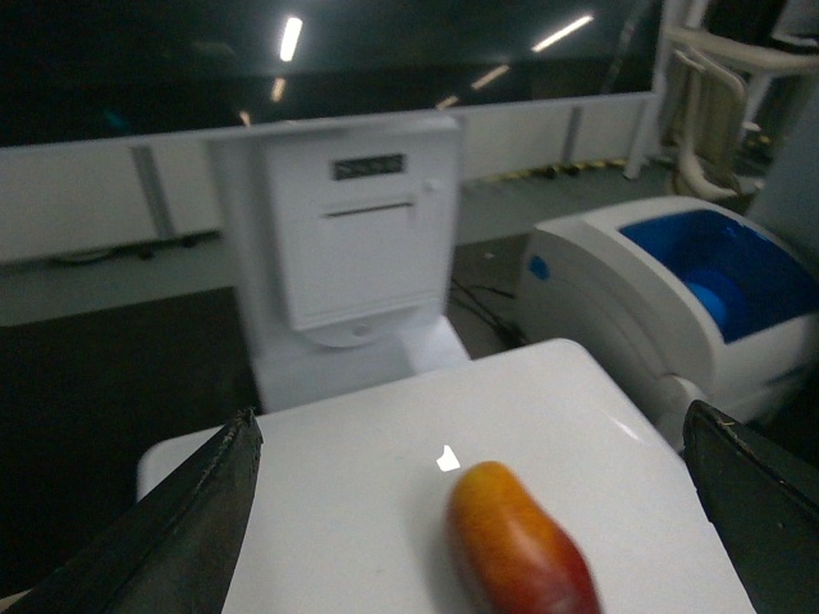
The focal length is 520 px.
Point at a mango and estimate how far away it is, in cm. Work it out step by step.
Location: (520, 545)
Edges: (476, 583), (558, 524)
Apparent size = sqrt((558 - 476)^2 + (583 - 524)^2) = 101 px
True size ≈ 5.3 cm
Distance from the camera = focal length * true size / apparent size = 520 * 5.3 / 101 = 27.3 cm
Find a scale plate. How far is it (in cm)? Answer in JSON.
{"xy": [333, 511], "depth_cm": 31.6}
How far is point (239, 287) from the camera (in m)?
0.364
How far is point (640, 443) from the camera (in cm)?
36.8
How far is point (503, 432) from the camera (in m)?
0.372
